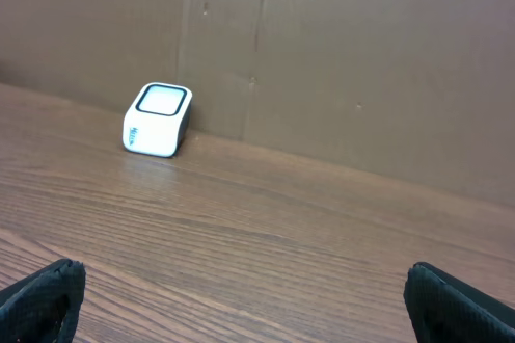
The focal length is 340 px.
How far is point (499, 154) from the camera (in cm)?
54.0
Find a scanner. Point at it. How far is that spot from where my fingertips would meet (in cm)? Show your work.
Where the fingertips would meet: pixel (245, 278), depth ≈ 9.5 cm
Scanner: pixel (156, 120), depth ≈ 53.2 cm
Ahead = object depth - fingertip depth = 53.2 - 9.5 = 43.7 cm
Right of the fingertips ≈ -14.2 cm
Down from the fingertips ≈ -8.9 cm
Total distance = sqrt(ahead^2 + right^2 + down^2) = sqrt(43.7^2 + (-14.2)^2 + (-8.9)^2) = 46.8 cm
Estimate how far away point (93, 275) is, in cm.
31.7
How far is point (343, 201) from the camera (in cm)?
50.6
